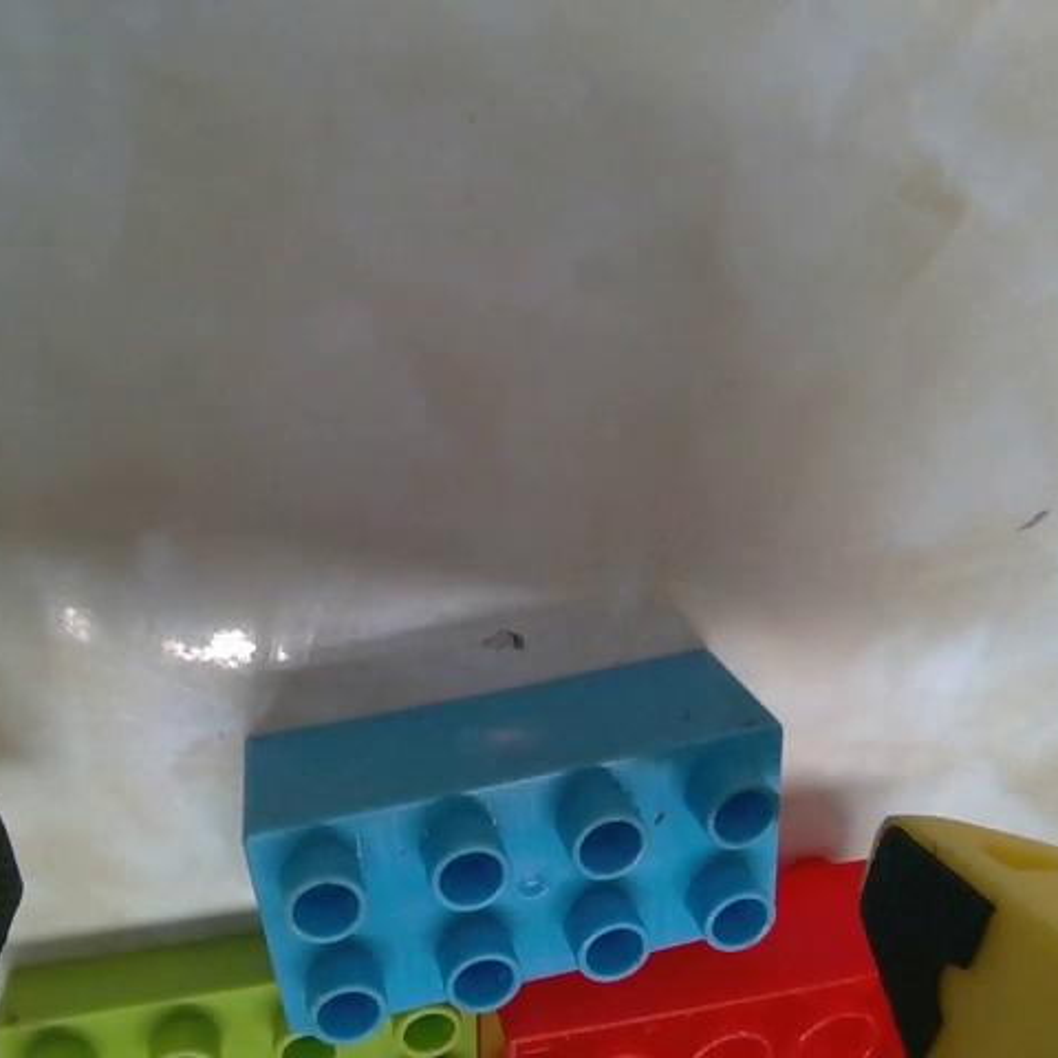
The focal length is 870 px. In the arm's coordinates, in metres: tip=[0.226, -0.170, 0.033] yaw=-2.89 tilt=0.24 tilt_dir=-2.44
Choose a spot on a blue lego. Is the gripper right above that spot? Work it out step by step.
Blue lego: at (459, 849)
Where the gripper would land: (428, 830)
Gap right in the image ~ 0.003 m
Gap up in the image ~ 0.000 m
Image right, in the arm's axes = (cos(yaw), sin(yaw)) = (cos(-2.89), sin(-2.89)) = (-0.969, -0.249)
Image up, in the arm's axes = (-sin(yaw), cos(yaw)) = (0.249, -0.969)
Move = gap right * image right + gap up * image up = 0.003 * (-0.969, -0.249) + 0.000 * (0.249, -0.969) = (-0.003, -0.001) m
New position = tip + move = (0.226, -0.170) + (-0.003, -0.001) = (0.223, -0.171) m
Length of the move = sqrt((-0.003)**2 + (-0.001)**2) = 0.003 m
Lined up (within 0.02 m)? 0.003 < 0.02, so yes
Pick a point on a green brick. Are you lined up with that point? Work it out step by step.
Green brick: at (190, 1001)
Where the gripper would land: (428, 830)
Gap right in the image ~ -0.029 m
Gap up in the image ~ -0.033 m
Image right, in the arm's axes = (cos(yaw), sin(yaw)) = (cos(-2.89), sin(-2.89)) = (-0.969, -0.249)
Image up, in the arm's axes = (-sin(yaw), cos(yaw)) = (0.249, -0.969)
Move = gap right * image right + gap up * image up = -0.029 * (-0.969, -0.249) + (-0.033) * (0.249, -0.969) = (0.020, 0.039) m
New position = tip + move = (0.226, -0.170) + (0.020, 0.039) = (0.246, -0.131) m
Length of the move = sqrt(0.020**2 + 0.039**2) = 0.044 m
Lined up (within 0.02 m)? 0.044 >= 0.02, so no
